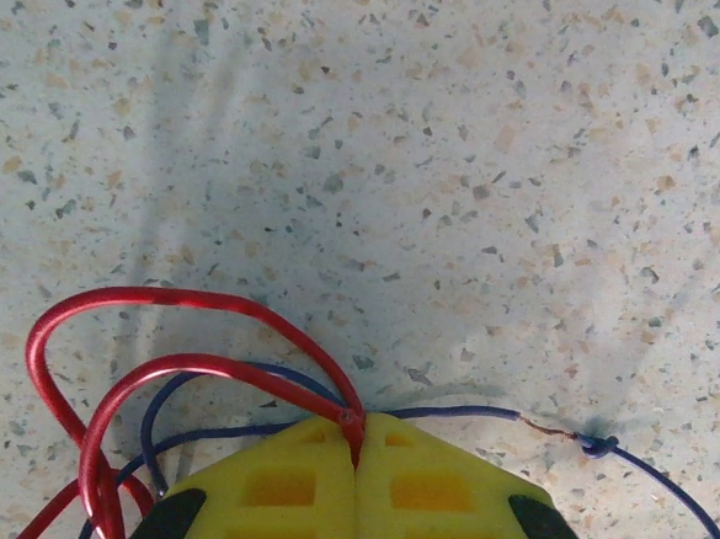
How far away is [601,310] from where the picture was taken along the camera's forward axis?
0.335 ft

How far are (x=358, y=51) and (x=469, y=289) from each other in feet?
0.166

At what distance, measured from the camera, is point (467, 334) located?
9.8 cm

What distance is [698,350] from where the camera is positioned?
0.350 feet

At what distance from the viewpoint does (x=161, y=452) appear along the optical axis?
91 millimetres

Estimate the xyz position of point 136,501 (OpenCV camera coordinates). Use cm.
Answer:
(-4.3, 4.4, 9.0)

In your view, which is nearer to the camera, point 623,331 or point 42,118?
point 42,118

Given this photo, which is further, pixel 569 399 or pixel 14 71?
pixel 569 399

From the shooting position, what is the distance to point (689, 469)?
0.110 metres

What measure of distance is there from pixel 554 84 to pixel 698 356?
0.068 m

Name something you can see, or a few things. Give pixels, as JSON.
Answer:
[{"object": "red cable", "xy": [176, 298]}, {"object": "blue-purple cable", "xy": [472, 411]}]

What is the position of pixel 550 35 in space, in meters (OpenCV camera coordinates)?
(0.037, -0.046, 0.094)

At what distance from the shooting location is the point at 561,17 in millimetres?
94

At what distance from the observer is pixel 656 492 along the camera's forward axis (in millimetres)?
109

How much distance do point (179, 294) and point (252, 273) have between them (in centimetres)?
1.4

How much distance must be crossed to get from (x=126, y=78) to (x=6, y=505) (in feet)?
0.269

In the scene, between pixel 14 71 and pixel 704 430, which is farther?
pixel 704 430

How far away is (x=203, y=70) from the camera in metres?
0.085
